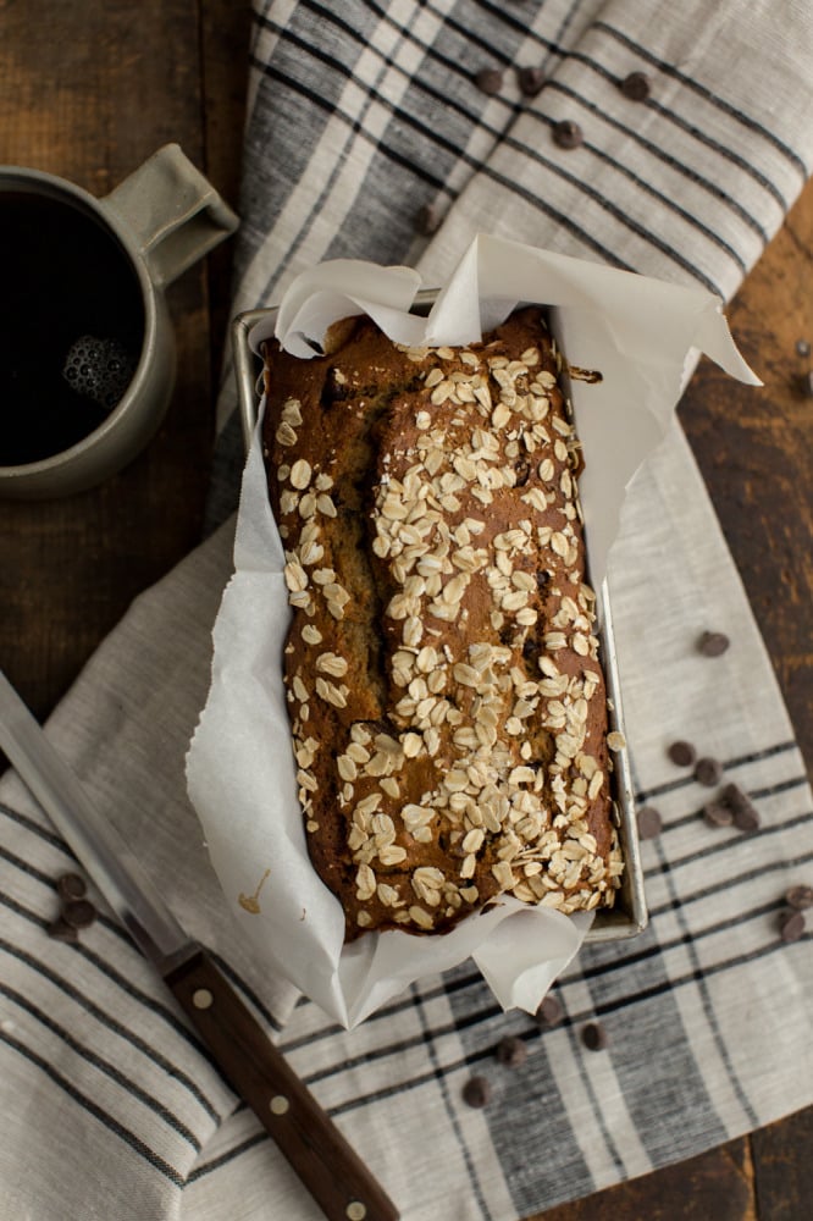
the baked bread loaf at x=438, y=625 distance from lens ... 21.9 in.
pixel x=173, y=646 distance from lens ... 25.2 in.
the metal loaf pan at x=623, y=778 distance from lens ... 22.5 in.
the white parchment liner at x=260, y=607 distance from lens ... 22.2 in.
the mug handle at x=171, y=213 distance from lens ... 22.7 in.
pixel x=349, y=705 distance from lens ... 22.1 in.
